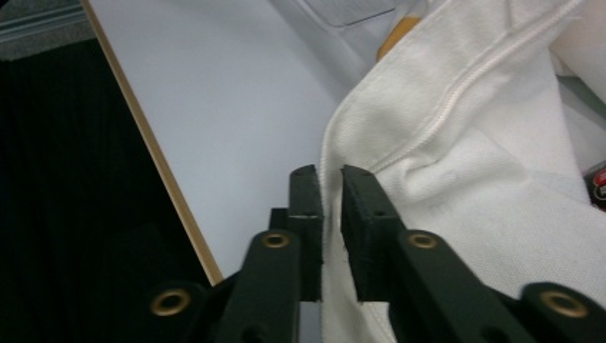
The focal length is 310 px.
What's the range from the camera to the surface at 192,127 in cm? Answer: 17 cm
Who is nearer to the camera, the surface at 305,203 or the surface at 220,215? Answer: the surface at 305,203
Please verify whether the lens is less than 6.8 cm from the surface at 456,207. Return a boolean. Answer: false
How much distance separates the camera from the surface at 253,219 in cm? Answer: 14 cm
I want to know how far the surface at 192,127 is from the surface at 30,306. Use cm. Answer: 14 cm
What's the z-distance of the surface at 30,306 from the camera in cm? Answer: 18 cm
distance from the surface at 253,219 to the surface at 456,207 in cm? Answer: 9 cm
